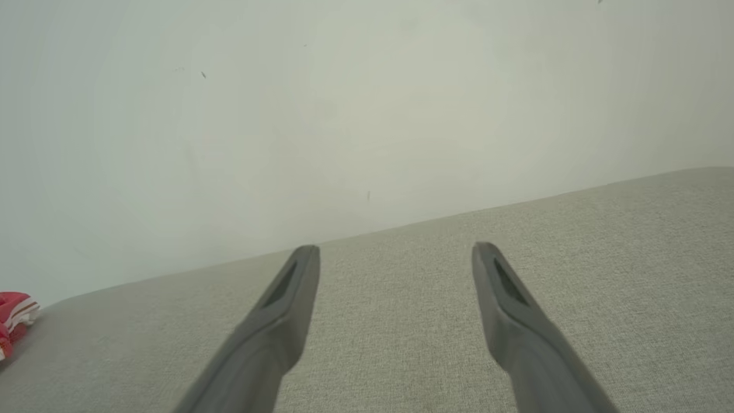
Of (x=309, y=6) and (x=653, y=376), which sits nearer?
(x=653, y=376)

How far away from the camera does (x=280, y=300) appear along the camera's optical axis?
0.092 meters

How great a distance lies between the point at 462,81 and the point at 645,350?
443 mm

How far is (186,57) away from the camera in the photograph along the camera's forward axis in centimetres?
61.6

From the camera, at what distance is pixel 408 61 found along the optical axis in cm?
56.2

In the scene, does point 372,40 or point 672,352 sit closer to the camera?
point 672,352

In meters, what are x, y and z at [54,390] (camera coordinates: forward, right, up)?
(0.360, -0.290, -0.171)

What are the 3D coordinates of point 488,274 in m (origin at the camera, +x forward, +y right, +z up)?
(0.092, 0.031, -0.017)

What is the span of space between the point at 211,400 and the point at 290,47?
58.6cm

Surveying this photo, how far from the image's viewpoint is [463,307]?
28.8 cm

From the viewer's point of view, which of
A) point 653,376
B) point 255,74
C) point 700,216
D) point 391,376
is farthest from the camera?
point 255,74

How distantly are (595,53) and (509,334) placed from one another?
0.573 metres

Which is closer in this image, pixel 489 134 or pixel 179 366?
pixel 179 366

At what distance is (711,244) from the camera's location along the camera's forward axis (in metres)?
0.271

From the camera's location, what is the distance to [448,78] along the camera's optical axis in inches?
22.04

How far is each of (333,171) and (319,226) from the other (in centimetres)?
10.2

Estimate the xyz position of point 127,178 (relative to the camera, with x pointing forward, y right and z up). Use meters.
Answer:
(0.706, -0.409, 0.047)

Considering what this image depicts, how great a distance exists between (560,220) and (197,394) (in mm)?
386

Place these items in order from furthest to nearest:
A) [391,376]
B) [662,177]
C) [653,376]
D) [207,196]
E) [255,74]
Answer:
[207,196] → [255,74] → [662,177] → [391,376] → [653,376]

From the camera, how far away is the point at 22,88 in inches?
26.74

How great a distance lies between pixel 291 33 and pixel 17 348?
0.537m

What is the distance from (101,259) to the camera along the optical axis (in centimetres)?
77.9

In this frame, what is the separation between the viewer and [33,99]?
2.242 ft
